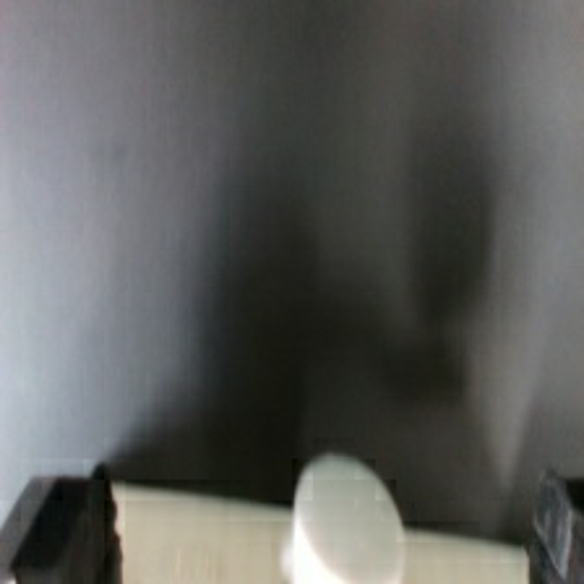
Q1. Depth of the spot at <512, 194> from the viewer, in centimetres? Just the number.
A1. 9.4

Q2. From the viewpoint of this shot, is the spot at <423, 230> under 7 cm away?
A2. No

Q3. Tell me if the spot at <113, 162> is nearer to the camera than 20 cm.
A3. Yes

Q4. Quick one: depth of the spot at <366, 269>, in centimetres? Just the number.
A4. 9.7

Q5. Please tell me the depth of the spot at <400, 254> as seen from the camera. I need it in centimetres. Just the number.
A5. 9.7

